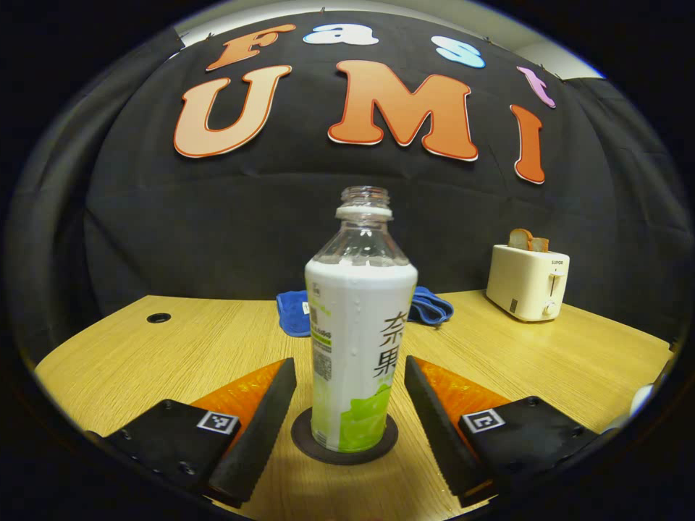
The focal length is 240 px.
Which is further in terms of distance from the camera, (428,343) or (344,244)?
(428,343)

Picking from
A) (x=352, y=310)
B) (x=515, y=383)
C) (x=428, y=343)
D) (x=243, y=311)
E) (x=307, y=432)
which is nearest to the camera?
(x=352, y=310)

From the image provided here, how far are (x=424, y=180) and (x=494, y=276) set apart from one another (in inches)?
13.00

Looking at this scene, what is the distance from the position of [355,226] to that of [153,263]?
0.58 metres

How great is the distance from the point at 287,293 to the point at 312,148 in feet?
1.13

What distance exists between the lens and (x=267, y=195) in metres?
0.43

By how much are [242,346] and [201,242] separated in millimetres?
288

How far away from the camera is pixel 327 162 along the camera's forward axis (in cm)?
43.2

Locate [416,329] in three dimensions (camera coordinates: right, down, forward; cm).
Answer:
(12.1, 13.7, 37.6)

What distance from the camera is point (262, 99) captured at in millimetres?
383

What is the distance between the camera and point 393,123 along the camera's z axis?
41.7cm

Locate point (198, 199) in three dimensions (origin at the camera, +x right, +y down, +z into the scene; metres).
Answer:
(-0.323, -0.153, 0.413)

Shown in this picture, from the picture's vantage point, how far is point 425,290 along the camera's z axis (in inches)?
20.19

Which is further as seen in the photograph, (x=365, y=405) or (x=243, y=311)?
(x=243, y=311)

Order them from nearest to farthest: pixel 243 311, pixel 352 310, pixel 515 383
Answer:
1. pixel 352 310
2. pixel 515 383
3. pixel 243 311

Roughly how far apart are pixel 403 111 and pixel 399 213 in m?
0.28

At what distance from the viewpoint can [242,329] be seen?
1.163 ft

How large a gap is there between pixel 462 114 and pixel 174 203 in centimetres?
74.3

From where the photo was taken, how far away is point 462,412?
7.5cm

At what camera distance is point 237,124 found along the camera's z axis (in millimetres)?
389

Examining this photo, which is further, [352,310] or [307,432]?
[307,432]

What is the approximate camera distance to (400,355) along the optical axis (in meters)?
0.29

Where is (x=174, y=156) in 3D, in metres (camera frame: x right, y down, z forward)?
(-0.410, -0.282, 0.379)
